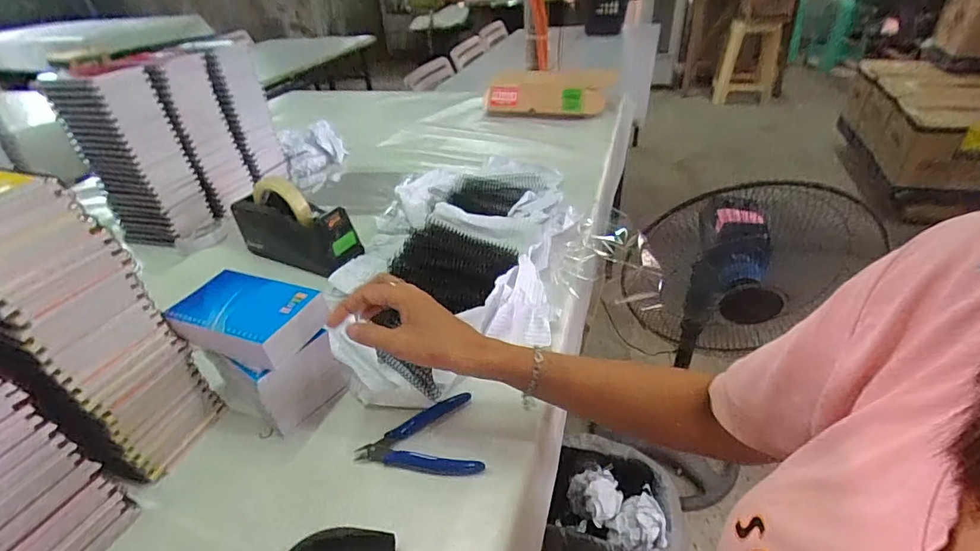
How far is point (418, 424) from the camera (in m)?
0.469
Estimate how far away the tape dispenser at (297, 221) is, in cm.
73.2
